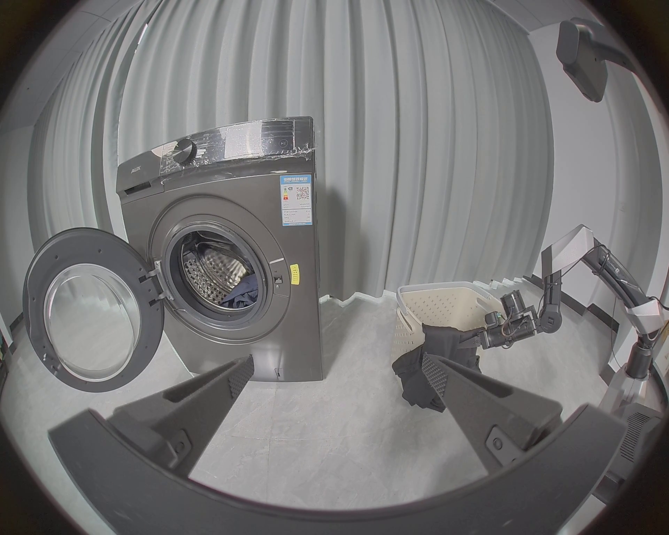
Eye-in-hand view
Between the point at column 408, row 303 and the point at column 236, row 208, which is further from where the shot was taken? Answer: It would be the point at column 408, row 303.
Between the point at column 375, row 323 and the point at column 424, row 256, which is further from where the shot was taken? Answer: It would be the point at column 424, row 256.
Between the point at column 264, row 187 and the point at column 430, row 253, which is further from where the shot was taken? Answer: It would be the point at column 430, row 253.
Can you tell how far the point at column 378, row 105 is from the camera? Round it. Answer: 0.73 metres.
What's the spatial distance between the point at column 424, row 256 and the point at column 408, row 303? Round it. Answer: Roughly 0.60 metres.
